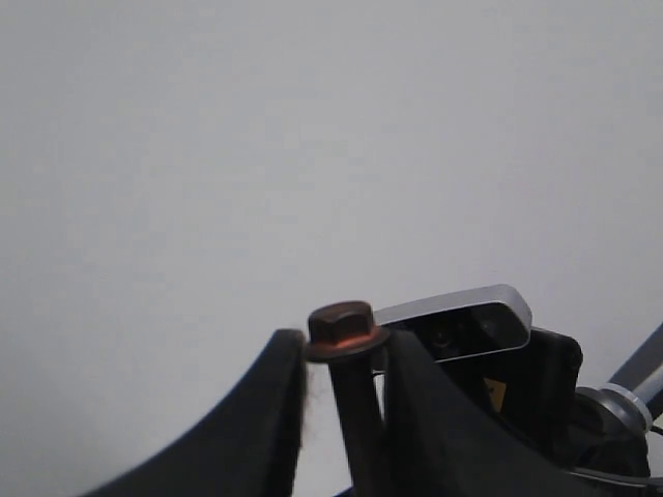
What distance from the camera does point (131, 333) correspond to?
2.379 ft

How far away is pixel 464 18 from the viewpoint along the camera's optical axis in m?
0.558

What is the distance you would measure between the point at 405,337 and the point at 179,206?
1.968 ft

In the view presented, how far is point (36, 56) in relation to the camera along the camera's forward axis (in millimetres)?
660

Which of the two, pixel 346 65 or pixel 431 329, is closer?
pixel 431 329

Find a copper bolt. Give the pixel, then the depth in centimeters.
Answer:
(341,327), 11.2 centimeters

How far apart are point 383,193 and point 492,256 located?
0.149 metres

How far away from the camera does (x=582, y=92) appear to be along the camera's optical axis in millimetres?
554

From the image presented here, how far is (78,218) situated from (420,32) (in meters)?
0.506

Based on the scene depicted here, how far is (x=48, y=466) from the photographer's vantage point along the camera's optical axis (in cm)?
80.7

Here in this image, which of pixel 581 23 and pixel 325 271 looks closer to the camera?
pixel 581 23

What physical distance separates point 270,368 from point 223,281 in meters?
0.602

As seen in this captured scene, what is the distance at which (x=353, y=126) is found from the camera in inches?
23.85

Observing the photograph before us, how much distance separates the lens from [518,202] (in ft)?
1.936

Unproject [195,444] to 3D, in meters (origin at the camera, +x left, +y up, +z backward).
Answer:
(0.019, -0.030, -0.071)

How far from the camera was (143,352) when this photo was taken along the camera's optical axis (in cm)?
72.8

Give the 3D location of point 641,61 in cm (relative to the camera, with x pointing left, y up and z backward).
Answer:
(-32.3, 17.2, -53.8)

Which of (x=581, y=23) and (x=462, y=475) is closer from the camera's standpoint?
(x=462, y=475)
